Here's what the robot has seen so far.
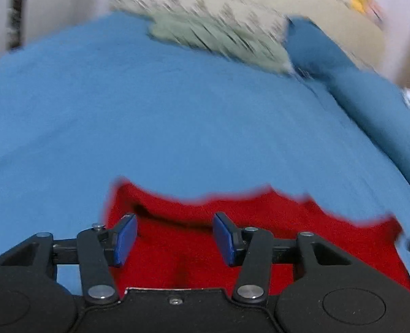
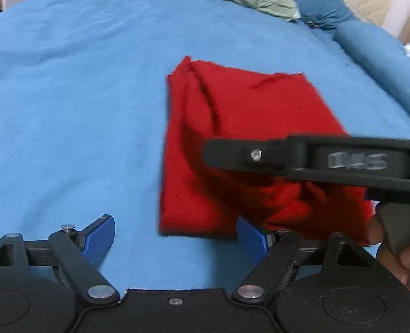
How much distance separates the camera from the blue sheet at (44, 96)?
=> Depth: 0.205 m.
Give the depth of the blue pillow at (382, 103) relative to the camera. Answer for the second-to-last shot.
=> Maybe 0.733 m.
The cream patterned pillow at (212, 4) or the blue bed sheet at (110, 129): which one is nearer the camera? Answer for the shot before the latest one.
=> The blue bed sheet is the nearer one.
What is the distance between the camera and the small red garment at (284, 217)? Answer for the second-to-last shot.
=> Roughly 0.316 m.
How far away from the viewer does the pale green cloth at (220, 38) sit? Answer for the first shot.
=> Estimated at 0.935 m.
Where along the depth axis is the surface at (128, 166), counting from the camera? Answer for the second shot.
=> 0.187 m or so.
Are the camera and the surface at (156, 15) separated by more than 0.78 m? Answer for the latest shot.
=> Nope.
